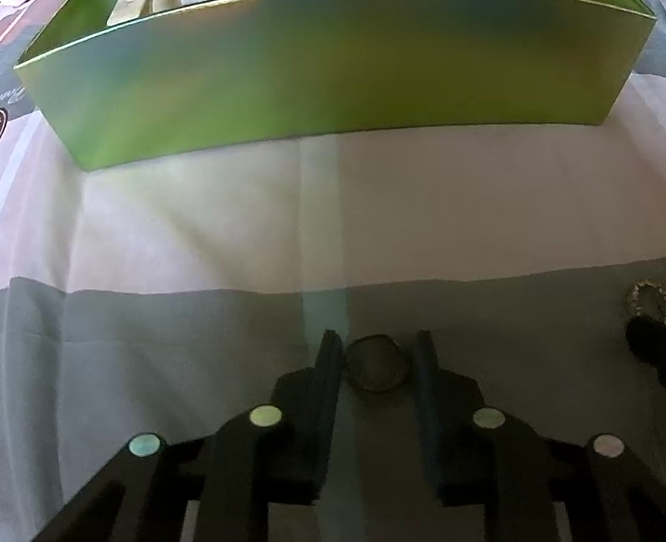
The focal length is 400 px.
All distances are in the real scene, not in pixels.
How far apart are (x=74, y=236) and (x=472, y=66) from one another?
7.34 inches

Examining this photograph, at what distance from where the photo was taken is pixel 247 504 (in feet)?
0.192

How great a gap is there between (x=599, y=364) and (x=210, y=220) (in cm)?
15.8

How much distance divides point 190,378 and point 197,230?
5.8cm

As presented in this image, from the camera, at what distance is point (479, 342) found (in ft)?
0.413

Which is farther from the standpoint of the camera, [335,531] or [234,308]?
[234,308]

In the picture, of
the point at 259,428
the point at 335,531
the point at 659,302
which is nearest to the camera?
the point at 259,428

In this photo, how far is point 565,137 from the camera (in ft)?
0.528

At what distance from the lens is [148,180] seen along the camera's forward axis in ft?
0.537

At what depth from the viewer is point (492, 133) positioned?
163 millimetres

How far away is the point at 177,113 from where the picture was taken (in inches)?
5.75

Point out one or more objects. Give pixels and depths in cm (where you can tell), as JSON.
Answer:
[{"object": "green box", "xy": [334, 70], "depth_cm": 13.5}, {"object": "bed sheet", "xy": [179, 231], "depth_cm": 15.2}, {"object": "dark ring", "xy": [376, 362]}]

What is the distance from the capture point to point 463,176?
0.154m

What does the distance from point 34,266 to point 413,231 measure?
0.548 feet

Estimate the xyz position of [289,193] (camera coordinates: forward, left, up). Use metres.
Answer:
(0.156, 0.017, 0.030)

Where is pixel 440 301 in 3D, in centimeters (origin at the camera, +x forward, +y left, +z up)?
(13.3, -3.7, -1.1)

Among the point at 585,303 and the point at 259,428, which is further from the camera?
the point at 585,303

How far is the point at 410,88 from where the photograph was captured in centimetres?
14.5
